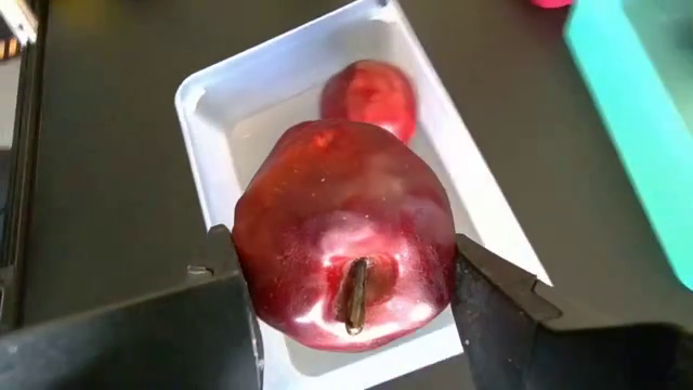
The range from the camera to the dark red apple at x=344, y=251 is 8.3 centimeters.
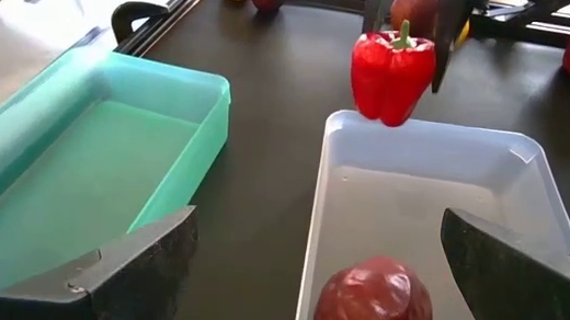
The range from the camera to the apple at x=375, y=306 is 19.4 centimeters.
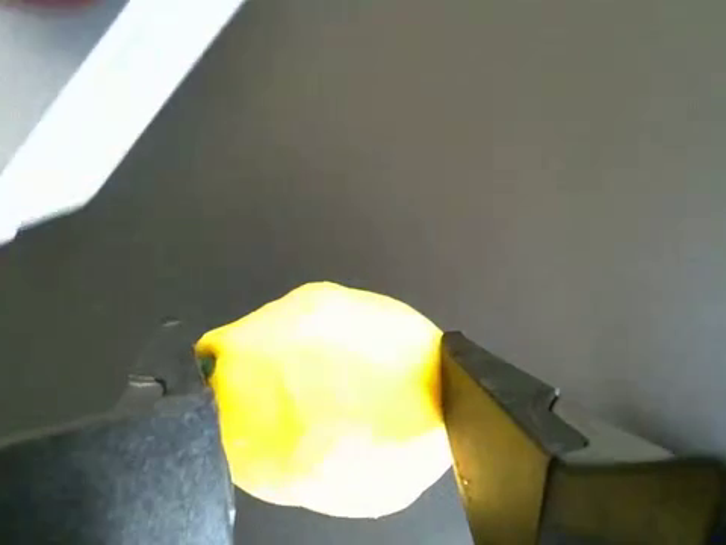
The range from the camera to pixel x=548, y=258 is 20.0 centimeters.
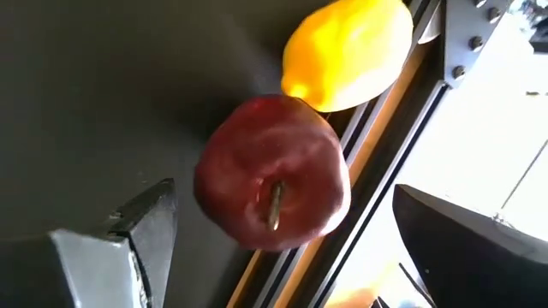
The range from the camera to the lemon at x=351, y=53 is 12.7 centimeters.
